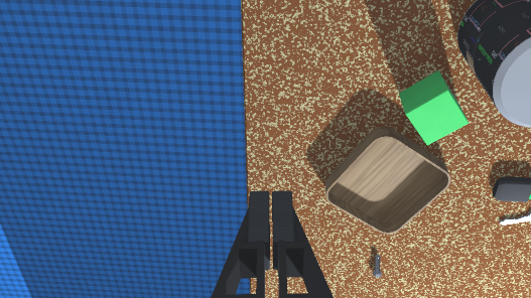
How far does the arm still need to advance before the fingertips are even with the plug?
(1) 20.1 inches
(2) 9.3 inches
Answer:
(2) 9.3 inches
For the plug, what's the left/right correction for the gripper?
(1) left 10.0 inches
(2) right 10.0 inches
Answer:
(2) right 10.0 inches
Measure how far the can is from the gripper's fingertips.
(1) 9.5 inches
(2) 18.1 inches
(3) 5.0 inches
(4) 2.7 inches
Answer:
(1) 9.5 inches
Project the fingertip-to-block vector onto the approach axis: how long is it?
(1) 30.7 inches
(2) 9.0 inches
(3) 16.7 inches
(4) 56.6 inches
Answer:
(2) 9.0 inches
how far is the hand from the tray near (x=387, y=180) at the finger tips
(1) 14.5 inches
(2) 6.7 inches
Answer:
(1) 14.5 inches
left or right of the gripper, the block?
(1) left
(2) right
Answer:
(2) right
